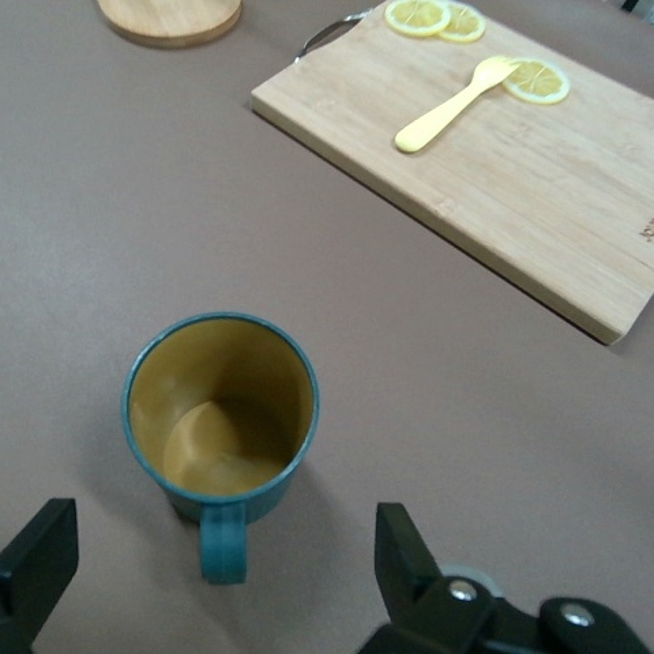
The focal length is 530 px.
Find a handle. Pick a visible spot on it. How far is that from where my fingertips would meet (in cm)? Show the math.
Where the fingertips would meet: pixel (227, 532), depth ≈ 16.4 cm
Handle: pixel (224, 525), depth ≈ 20.5 cm
Ahead = object depth - fingertip depth = 20.5 - 16.4 = 4.1 cm
Right of the fingertips ≈ -0.4 cm
Down from the fingertips ≈ 1.3 cm
Total distance = sqrt(ahead^2 + right^2 + down^2) = sqrt(4.1^2 + (-0.4)^2 + 1.3^2) = 4.3 cm
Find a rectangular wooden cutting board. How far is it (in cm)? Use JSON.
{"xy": [566, 194], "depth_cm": 38.9}
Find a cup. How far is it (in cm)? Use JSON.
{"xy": [221, 395], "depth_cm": 31.4}
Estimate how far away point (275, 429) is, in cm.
31.0
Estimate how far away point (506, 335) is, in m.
0.348
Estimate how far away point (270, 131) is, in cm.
43.4
